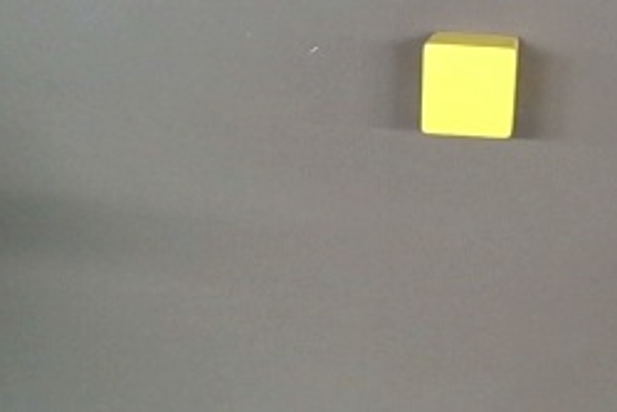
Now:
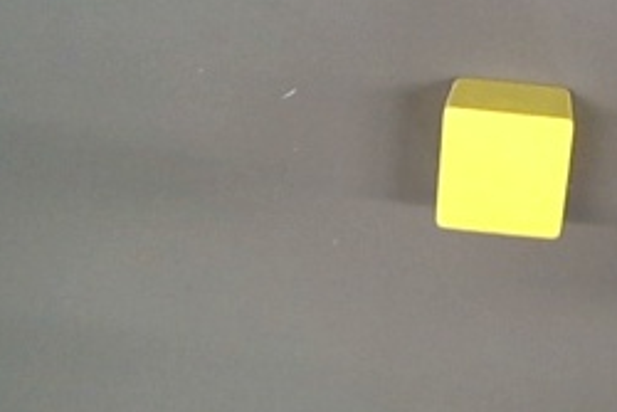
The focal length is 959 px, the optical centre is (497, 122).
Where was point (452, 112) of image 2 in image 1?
[430, 46]
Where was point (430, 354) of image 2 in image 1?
[423, 248]
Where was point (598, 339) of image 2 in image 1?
[550, 231]
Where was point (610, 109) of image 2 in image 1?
[549, 51]
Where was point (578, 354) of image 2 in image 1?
[536, 243]
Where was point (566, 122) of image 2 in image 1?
[512, 51]
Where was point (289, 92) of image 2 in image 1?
[313, 48]
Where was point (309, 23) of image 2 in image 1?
out of view
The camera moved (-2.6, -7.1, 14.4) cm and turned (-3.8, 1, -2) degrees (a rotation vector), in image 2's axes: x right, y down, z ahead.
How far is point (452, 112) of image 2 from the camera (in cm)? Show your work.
Match in image 1: (430, 46)
Lens distortion: small
Corrected for the turn = (430, 46) rotated by (3.8, -1, 2) degrees = (416, -21)
Shift in y = -21 - 112 = -133 px
Pixels from centre = -21 - 122 = -143 px
Depth = (focal length · move down - pixels from centre · move ahead) / shift = (959 · (-7.1) - (-143) · 14.4) / (-133) = (-6808.9 - (-2059.2)) / (-133) = -4749.7 / (-133) = 35.7 cm
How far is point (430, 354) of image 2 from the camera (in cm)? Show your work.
Match in image 1: (423, 248)
Lens distortion: small
Corrected for the turn = (423, 248) rotated by (3.8, -1, 2) degrees = (403, 181)
Shift in y = 181 - 354 = -173 px
Pixels from centre = 181 - 122 = 59 px
Depth = (focal length · move down - pixels from centre · move ahead) / shift = (959 · (-7.1) - 59 · 14.4) / (-173) = (-6808.9 - 849.6) / (-173) = -7658.5 / (-173) = 44.3 cm
